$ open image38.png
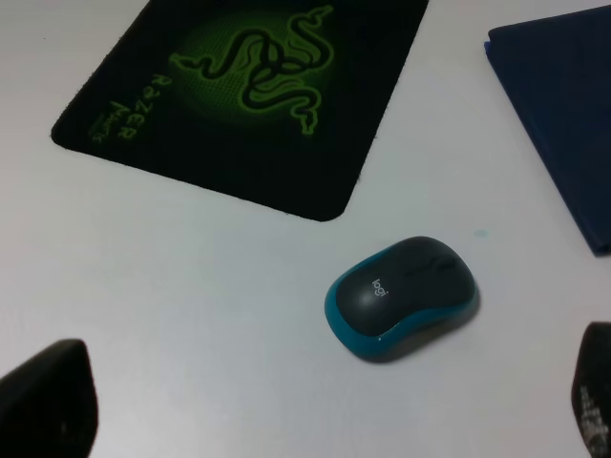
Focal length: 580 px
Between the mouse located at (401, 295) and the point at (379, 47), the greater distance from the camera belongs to the point at (379, 47).
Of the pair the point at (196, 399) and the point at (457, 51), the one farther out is the point at (457, 51).
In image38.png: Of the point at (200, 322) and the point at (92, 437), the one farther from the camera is the point at (200, 322).
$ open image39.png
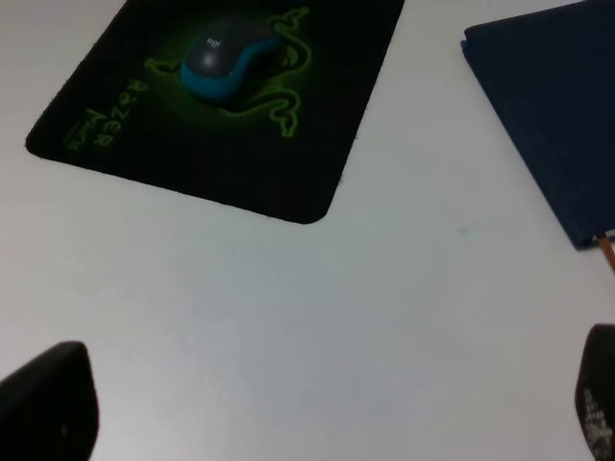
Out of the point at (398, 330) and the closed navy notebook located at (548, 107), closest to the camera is the point at (398, 330).
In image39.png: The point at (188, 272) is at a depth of 0.394 m.
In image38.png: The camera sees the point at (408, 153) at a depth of 0.437 m.
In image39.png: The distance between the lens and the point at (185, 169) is 0.438 m.
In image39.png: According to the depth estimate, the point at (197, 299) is 0.384 m from the camera.
